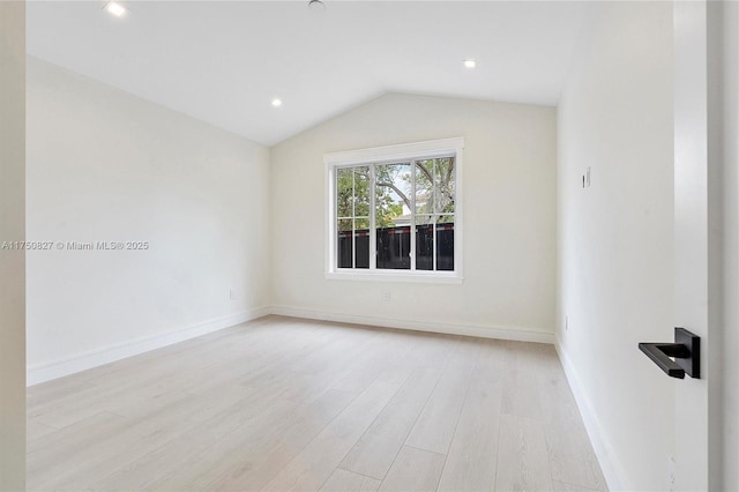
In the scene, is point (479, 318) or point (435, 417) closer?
point (435, 417)

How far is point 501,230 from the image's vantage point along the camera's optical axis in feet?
12.5

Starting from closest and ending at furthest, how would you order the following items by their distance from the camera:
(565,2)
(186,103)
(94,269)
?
(565,2), (94,269), (186,103)

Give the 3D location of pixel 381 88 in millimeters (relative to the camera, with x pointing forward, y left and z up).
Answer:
(4160, -148, 1925)

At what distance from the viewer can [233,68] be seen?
318cm

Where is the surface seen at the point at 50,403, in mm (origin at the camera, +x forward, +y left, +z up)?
(2303, 2158, -1065)

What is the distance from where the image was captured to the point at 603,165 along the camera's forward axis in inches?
68.5

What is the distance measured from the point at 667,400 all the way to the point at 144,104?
14.3 ft

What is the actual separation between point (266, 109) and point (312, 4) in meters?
1.76

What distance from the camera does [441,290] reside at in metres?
4.09

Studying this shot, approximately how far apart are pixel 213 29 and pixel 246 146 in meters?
2.11

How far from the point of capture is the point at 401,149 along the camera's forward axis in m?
4.28

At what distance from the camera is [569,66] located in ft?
8.91

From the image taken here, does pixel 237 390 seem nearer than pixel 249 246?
Yes

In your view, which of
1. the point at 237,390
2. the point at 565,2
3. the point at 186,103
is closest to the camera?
the point at 565,2

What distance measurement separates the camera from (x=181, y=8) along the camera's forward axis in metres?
2.40

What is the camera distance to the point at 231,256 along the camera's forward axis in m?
4.45

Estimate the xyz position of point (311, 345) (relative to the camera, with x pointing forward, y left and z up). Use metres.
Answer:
(3.59, 0.61, -1.05)

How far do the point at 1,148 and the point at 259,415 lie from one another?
1.93 metres

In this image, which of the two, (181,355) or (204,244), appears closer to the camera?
(181,355)

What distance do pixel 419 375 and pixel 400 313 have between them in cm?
155

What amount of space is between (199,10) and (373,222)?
289 cm

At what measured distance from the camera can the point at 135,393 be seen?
246 centimetres
